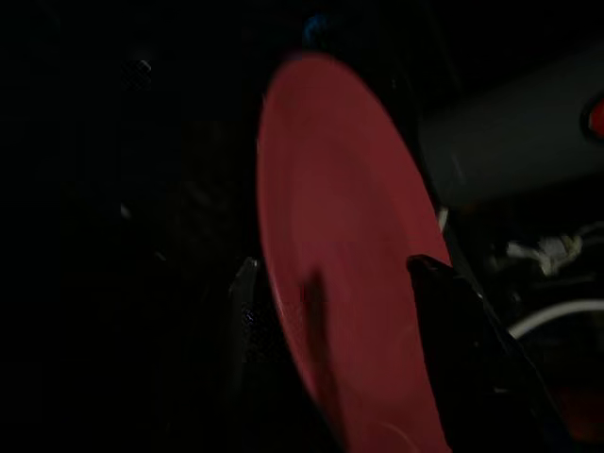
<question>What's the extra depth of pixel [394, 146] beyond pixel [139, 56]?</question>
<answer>roughly 11.7 centimetres</answer>
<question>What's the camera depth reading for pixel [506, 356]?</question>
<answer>roughly 7.0 centimetres</answer>
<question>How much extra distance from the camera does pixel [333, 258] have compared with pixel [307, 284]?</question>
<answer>roughly 3.1 centimetres</answer>
